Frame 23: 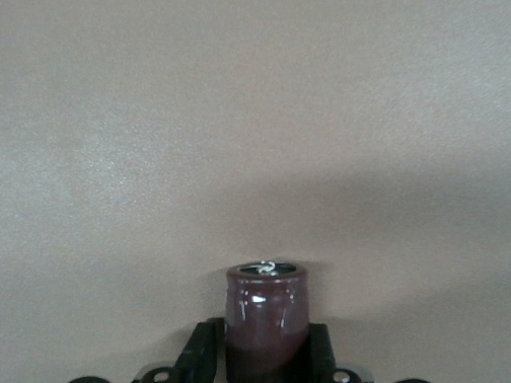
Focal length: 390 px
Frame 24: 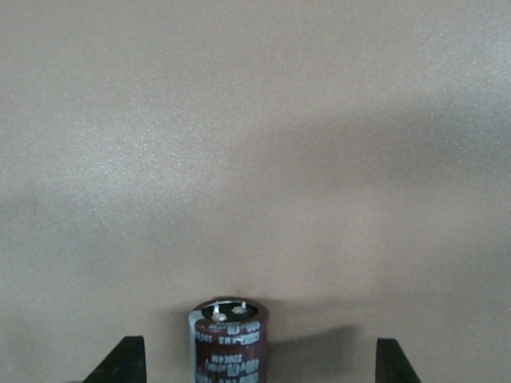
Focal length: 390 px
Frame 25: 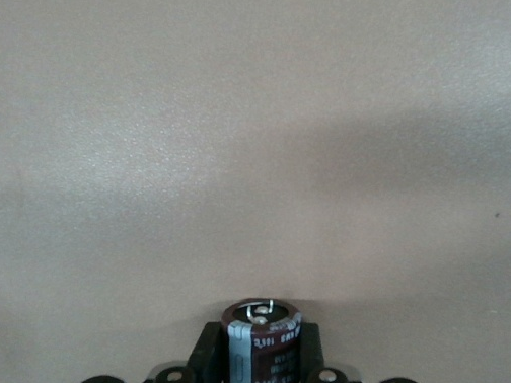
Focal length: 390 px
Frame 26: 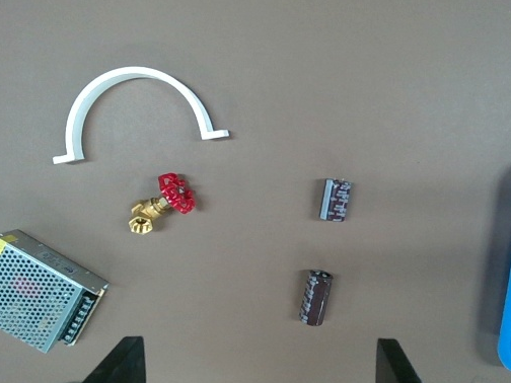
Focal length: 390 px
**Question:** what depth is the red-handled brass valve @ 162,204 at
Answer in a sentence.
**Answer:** The distance from the camera to the red-handled brass valve @ 162,204 is 45.4 cm.

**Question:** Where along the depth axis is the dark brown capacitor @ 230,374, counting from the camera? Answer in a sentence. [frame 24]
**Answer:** The z-distance from the camera to the dark brown capacitor @ 230,374 is 13.7 cm.

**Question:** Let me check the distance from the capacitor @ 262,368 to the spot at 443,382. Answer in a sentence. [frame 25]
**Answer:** In the real scene, the capacitor @ 262,368 and the spot at 443,382 are separated by 8.1 cm, point to point.

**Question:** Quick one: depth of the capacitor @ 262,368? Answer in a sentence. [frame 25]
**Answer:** From the lens, the capacitor @ 262,368 is about 13.6 cm away.

